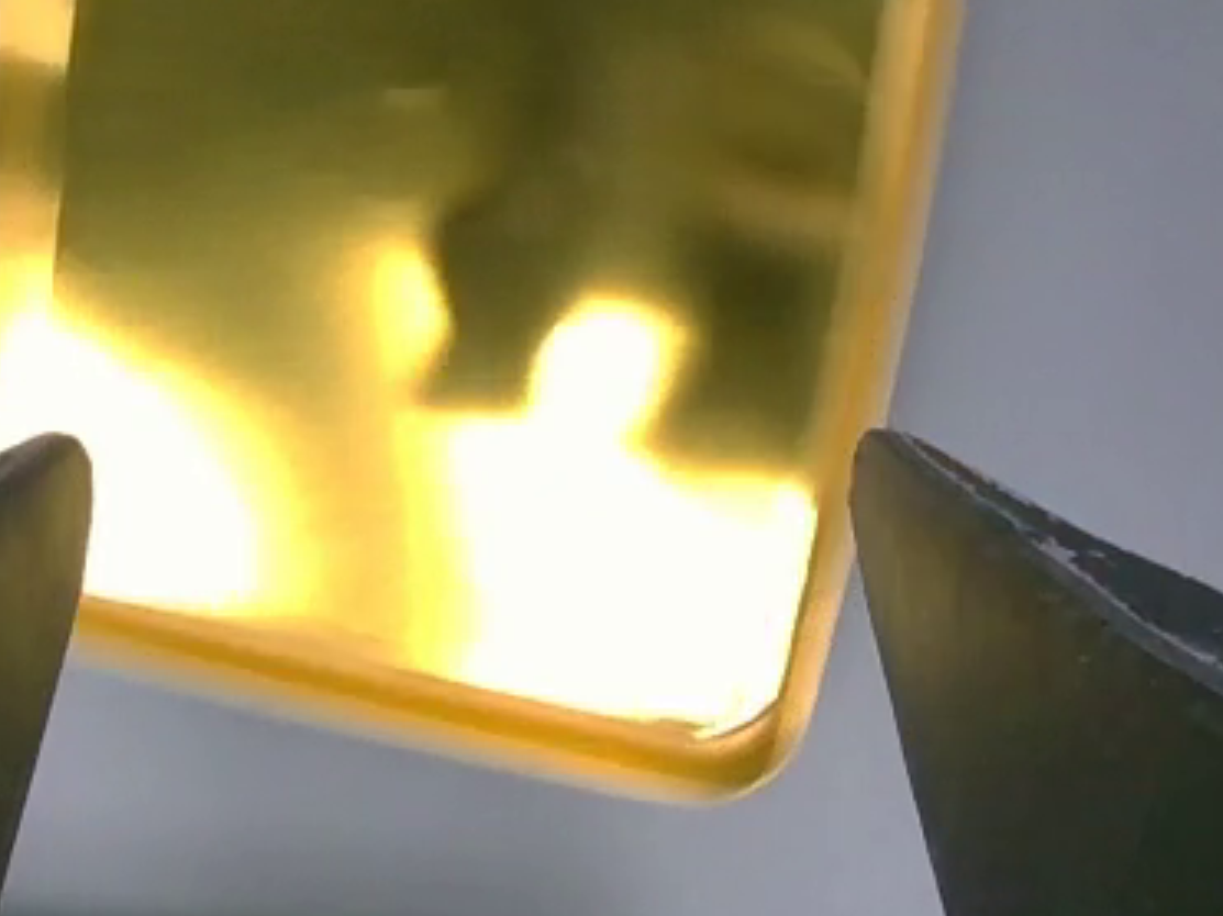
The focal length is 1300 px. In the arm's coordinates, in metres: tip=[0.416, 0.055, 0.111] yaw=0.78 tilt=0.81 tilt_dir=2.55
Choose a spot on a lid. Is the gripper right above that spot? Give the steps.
Lid: pixel (440, 143)
Spot straight below the gripper: (573, 352)
Gap right in the picture ≈ -0.026 m
Gap up in the picture ≈ 0.038 m
Picture right, in the arm's axes = (cos(yaw), sin(yaw)) = (cos(0.78), sin(0.78)) = (0.711, 0.703)
Picture up, in the arm's axes = (-sin(yaw), cos(yaw)) = (-0.703, 0.711)
Move = gap right · picture right + gap up · picture up = -0.026 · (0.711, 0.703) + 0.038 · (-0.703, 0.711) = (-0.045, 0.009) m
New position = tip + move = (0.416, 0.055) + (-0.045, 0.009) = (0.371, 0.064) m
Distance to move = √((-0.045)² + 0.009²) = 0.046 m
Lined up (within 0.02 m)? 0.046 ≥ 0.02, so no
